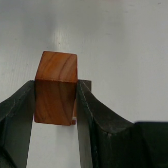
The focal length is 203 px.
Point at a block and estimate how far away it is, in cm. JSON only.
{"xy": [55, 93], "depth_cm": 14.3}
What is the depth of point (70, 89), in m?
0.141
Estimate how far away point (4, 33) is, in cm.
45.0
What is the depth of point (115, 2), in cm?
53.0
